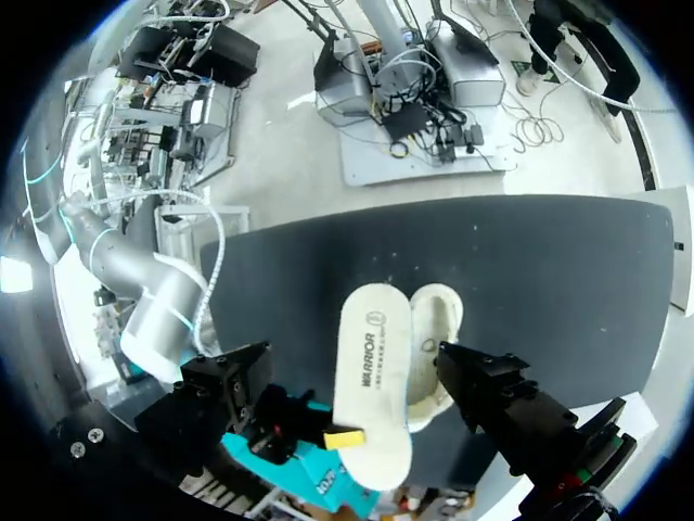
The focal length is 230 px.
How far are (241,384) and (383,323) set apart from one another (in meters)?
0.133

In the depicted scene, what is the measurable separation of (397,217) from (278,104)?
58.41 inches

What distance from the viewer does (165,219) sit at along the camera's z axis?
927 millimetres

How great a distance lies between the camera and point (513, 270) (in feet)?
0.858

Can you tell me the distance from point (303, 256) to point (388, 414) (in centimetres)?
29.6

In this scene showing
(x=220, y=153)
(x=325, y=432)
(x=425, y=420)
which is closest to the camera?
(x=325, y=432)

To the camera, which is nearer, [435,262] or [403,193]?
[435,262]

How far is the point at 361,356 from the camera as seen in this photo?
19.0 cm

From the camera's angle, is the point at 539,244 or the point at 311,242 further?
the point at 311,242

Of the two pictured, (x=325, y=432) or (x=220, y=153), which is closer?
(x=325, y=432)

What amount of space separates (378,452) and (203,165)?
2.140 meters

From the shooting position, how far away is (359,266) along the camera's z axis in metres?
0.357

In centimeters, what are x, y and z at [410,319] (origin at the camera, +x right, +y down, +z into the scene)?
(4.6, 4.3, 17.9)

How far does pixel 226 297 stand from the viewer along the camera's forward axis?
52.9cm

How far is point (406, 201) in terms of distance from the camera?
1003mm

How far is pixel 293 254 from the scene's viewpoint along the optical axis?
16.10 inches

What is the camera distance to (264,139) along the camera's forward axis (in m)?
1.297

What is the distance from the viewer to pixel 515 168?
2.528 feet

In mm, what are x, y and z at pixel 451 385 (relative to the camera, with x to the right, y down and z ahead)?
(43, 52, 85)

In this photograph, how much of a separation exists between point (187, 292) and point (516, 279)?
1.514ft

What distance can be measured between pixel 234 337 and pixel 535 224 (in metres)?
0.692

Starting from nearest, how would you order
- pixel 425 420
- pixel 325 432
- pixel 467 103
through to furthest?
pixel 325 432 < pixel 425 420 < pixel 467 103

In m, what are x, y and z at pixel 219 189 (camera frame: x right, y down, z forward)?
(-1.088, -0.628, 1.557)
